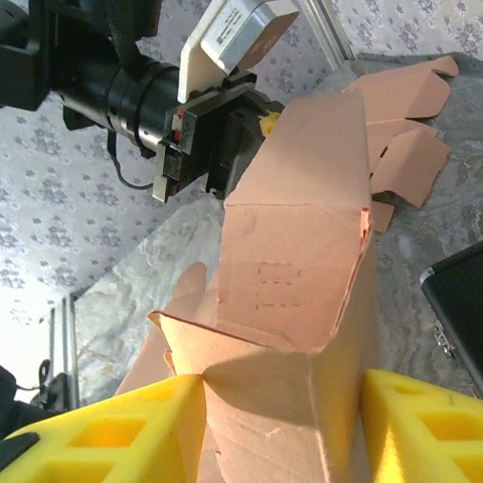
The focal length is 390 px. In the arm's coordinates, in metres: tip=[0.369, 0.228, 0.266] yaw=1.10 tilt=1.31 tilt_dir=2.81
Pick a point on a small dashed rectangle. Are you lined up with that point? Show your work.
Small dashed rectangle: at (276, 287)
Where the gripper would land if lowered straight down: (283, 390)
Offset right in the image ≈ 0.008 m
Offset up in the image ≈ 0.014 m
Image right, in the arm's axes = (cos(yaw), sin(yaw)) = (cos(1.10), sin(1.10)) = (0.454, 0.891)
Image up, in the arm's axes = (-sin(yaw), cos(yaw)) = (-0.891, 0.454)
Move = offset right · image right + offset up · image up = 0.008 · (0.454, 0.891) + 0.014 · (-0.891, 0.454) = (-0.009, 0.013) m
Goal = tip + move = (0.369, 0.228) + (-0.009, 0.013) = (0.360, 0.241) m
Length of the move = √((-0.009)² + 0.013²) = 0.016 m
Lined up (within 0.02 m)? 0.016 < 0.02, so yes
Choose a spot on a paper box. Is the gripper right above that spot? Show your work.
Paper box: at (298, 253)
Where the gripper would land if lowered straight down: (283, 390)
Offset right in the image ≈ 0.014 m
Offset up in the image ≈ 0.023 m
Image right, in the arm's axes = (cos(yaw), sin(yaw)) = (cos(1.10), sin(1.10)) = (0.454, 0.891)
Image up, in the arm's axes = (-sin(yaw), cos(yaw)) = (-0.891, 0.454)
Move = offset right · image right + offset up · image up = 0.014 · (0.454, 0.891) + 0.023 · (-0.891, 0.454) = (-0.014, 0.023) m
Goal = tip + move = (0.369, 0.228) + (-0.014, 0.023) = (0.355, 0.251) m
Length of the move = √((-0.014)² + 0.023²) = 0.027 m
Lined up (within 0.02 m)? 0.027 ≥ 0.02, so no
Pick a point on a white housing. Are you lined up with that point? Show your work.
White housing: at (235, 30)
Where the gripper would land if lowered straight down: (283, 390)
Offset right in the image ≈ -0.001 m
Offset up in the image ≈ 0.174 m
Image right, in the arm's axes = (cos(yaw), sin(yaw)) = (cos(1.10), sin(1.10)) = (0.454, 0.891)
Image up, in the arm's axes = (-sin(yaw), cos(yaw)) = (-0.891, 0.454)
Move = offset right · image right + offset up · image up = -0.001 · (0.454, 0.891) + 0.174 · (-0.891, 0.454) = (-0.155, 0.078) m
Goal = tip + move = (0.369, 0.228) + (-0.155, 0.078) = (0.214, 0.306) m
Length of the move = √((-0.155)² + 0.078²) = 0.174 m
Lined up (within 0.02 m)? 0.174 ≥ 0.02, so no
